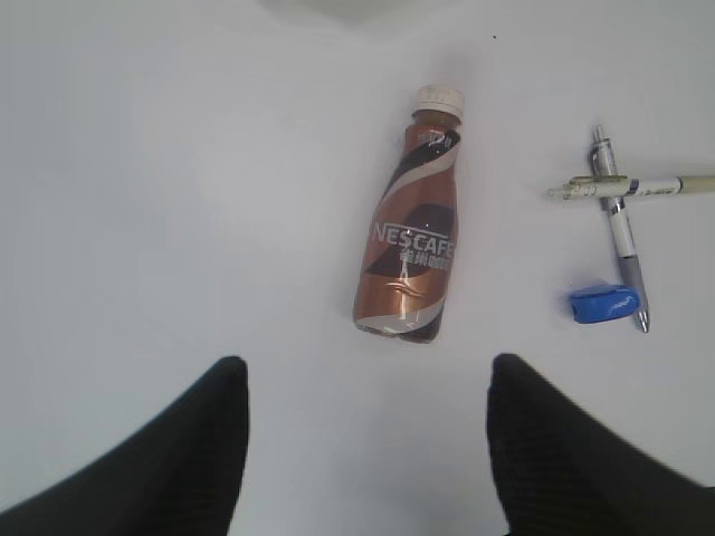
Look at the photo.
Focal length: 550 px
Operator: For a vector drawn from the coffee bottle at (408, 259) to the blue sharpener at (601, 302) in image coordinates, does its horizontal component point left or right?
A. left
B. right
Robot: B
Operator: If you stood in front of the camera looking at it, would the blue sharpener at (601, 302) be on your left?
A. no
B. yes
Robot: B
